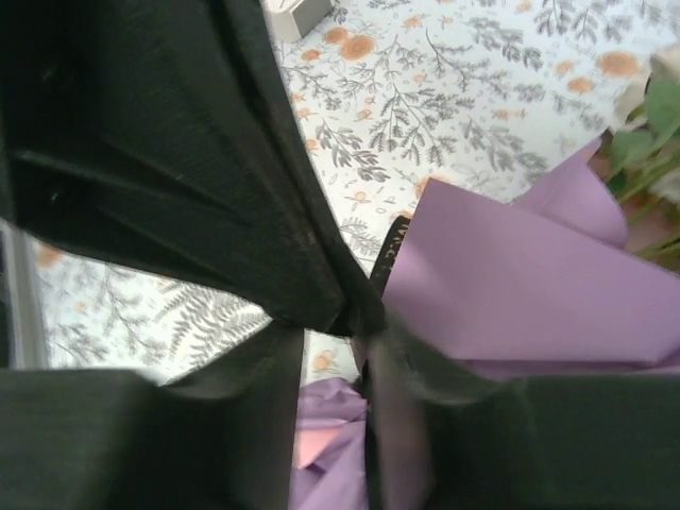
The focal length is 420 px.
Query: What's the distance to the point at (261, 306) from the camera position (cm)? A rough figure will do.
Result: 11 cm
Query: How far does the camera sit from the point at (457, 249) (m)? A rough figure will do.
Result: 0.18 m
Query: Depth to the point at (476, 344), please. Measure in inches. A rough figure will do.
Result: 7 in
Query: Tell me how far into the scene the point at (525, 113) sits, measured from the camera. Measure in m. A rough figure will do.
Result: 0.37 m
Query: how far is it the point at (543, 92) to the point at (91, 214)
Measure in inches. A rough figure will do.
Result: 15 in
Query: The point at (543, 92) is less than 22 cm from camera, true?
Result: No
